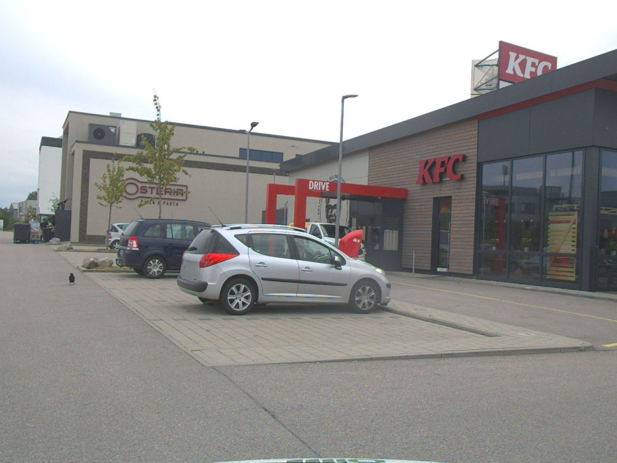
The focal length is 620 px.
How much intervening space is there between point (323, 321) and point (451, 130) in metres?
15.8

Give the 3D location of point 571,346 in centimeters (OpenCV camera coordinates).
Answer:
(362, 150, 861)

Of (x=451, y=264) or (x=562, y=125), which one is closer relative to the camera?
(x=562, y=125)

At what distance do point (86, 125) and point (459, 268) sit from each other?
34.3 m

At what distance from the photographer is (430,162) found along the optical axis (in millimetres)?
25193

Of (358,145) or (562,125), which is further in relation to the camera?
(358,145)

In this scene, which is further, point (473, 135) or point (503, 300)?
point (473, 135)

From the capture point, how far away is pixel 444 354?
25.2 ft

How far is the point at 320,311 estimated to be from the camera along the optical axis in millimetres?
11785

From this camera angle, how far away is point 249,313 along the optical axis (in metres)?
10.8

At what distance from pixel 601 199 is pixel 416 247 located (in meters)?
8.88

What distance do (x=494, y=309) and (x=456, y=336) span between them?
13.3ft

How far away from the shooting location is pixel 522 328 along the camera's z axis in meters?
10.1

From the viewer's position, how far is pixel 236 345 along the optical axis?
7.92m

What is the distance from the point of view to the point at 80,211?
44175mm

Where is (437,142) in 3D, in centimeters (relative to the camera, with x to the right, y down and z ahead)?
(522, -340, 2520)

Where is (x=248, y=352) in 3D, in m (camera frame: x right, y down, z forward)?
(-0.70, 1.35, 7.32)

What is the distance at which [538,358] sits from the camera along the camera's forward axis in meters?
7.92

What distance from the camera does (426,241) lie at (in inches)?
1009

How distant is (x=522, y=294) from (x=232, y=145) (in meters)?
38.9

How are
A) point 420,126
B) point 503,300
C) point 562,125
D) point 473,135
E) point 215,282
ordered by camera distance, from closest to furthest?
point 215,282
point 503,300
point 562,125
point 473,135
point 420,126

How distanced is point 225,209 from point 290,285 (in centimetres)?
3825

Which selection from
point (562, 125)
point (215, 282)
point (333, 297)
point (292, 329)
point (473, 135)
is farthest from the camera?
point (473, 135)
